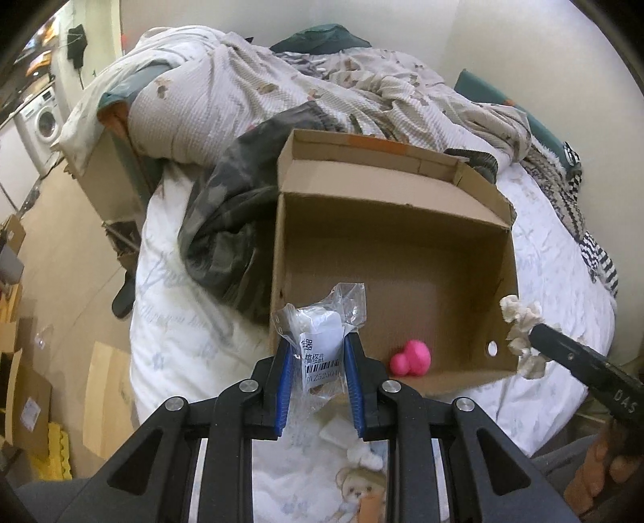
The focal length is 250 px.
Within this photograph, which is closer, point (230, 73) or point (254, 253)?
point (254, 253)

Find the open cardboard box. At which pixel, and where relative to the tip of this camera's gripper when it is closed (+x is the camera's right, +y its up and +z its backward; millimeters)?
(402, 249), offset (116, 68, -199)

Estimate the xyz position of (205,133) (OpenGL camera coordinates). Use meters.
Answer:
(-0.191, 0.234, -0.335)

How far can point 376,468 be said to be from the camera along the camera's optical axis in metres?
0.190

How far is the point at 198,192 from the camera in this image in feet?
1.192

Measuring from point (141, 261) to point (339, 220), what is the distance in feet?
1.052

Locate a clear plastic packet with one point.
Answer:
(322,322)

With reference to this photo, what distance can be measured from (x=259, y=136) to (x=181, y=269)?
0.767ft

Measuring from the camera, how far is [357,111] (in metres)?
0.452

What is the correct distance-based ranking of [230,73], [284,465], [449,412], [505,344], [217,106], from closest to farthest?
[449,412] → [284,465] → [505,344] → [217,106] → [230,73]

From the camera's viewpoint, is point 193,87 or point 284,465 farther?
point 193,87

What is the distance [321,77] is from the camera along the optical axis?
2.533ft

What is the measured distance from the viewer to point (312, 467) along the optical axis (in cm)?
21.6

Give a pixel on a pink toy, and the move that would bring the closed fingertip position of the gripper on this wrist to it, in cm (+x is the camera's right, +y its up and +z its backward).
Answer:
(410,357), offset (10.5, -6.2, -13.0)

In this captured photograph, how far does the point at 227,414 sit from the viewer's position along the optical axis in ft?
0.207

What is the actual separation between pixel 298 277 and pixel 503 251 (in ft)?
0.886

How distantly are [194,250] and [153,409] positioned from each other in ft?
0.684

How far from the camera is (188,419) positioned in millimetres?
63

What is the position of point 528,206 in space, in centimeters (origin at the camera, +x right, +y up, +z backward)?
(66.7, 21.6, -55.9)

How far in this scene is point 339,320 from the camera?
0.117 meters
